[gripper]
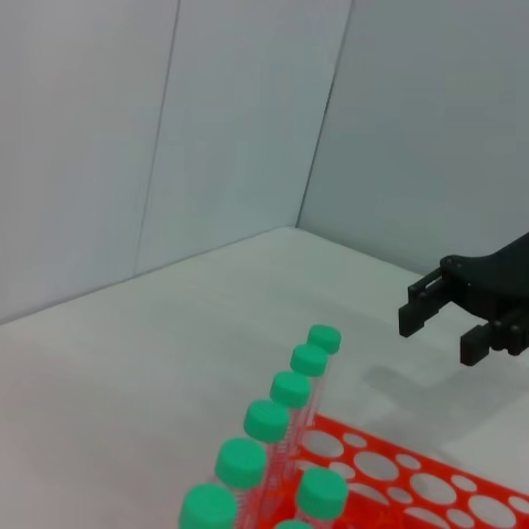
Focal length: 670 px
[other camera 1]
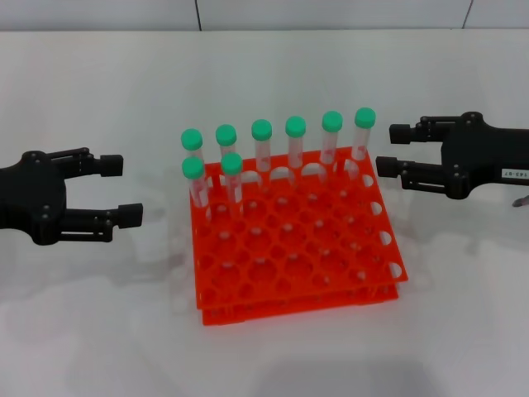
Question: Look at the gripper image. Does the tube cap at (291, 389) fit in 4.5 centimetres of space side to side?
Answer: Yep.

